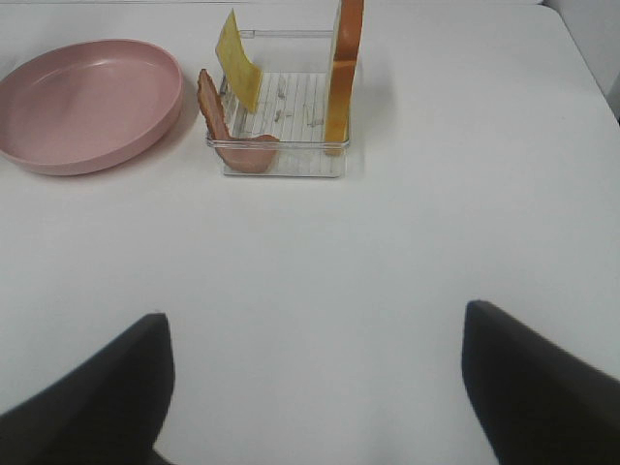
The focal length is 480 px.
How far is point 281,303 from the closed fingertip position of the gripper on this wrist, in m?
0.27

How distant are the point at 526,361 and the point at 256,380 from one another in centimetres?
28.2

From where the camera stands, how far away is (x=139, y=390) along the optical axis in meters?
0.10

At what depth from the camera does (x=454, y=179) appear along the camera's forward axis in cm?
46.3

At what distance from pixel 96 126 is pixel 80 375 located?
1.581 feet

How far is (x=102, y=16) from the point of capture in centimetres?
65.9

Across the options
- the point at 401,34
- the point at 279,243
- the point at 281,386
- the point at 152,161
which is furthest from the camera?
the point at 401,34

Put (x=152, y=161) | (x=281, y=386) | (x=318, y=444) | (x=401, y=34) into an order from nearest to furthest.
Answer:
(x=318, y=444) → (x=281, y=386) → (x=152, y=161) → (x=401, y=34)

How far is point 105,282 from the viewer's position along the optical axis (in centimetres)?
40.0

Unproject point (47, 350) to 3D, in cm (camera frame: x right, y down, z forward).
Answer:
(-19.4, 10.1, 36.3)

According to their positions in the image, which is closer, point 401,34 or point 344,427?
point 344,427

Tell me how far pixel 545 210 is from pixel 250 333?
0.28 metres

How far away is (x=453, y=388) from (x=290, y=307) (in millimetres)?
132

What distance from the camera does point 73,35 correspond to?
0.63 m

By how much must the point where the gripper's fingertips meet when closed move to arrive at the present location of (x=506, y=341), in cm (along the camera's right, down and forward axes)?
(3.9, -0.6, -2.4)

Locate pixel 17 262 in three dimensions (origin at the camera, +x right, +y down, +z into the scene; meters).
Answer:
(-0.247, 0.040, 0.414)

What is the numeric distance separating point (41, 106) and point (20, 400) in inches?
13.05

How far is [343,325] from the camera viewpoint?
37.0 cm

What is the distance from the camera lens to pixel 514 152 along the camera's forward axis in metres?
0.48

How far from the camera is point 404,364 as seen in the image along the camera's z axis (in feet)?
1.15

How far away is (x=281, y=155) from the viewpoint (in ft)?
1.49

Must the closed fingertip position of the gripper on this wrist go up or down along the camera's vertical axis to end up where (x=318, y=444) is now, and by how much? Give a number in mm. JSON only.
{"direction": "down", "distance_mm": 118}

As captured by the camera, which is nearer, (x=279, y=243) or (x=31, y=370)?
(x=31, y=370)

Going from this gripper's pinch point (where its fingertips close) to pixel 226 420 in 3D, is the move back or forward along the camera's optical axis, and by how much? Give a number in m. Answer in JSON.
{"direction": "forward", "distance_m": 0.208}

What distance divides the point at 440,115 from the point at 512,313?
23.6 cm

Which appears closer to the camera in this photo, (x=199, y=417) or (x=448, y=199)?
(x=199, y=417)

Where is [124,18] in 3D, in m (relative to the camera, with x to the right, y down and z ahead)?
(-0.248, -0.262, 0.655)
